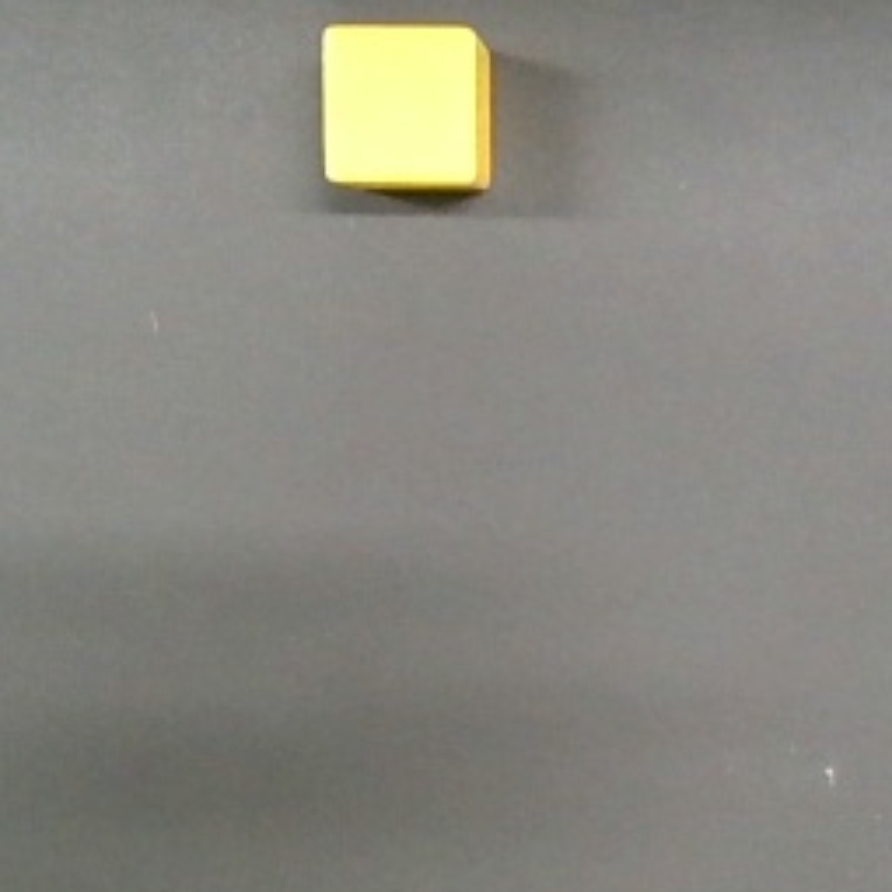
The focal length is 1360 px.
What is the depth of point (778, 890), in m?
0.542
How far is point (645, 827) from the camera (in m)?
0.538
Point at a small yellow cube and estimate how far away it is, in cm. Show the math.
Pixel: (407, 85)
Opposite edges: (323, 108), (487, 108)
Apparent size = 487 - 323 = 164 px
True size: about 5.3 cm
Distance from the camera = focal length * true size / apparent size = 1360 * 5.3 / 164 = 44.0 cm
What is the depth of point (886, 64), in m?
0.482
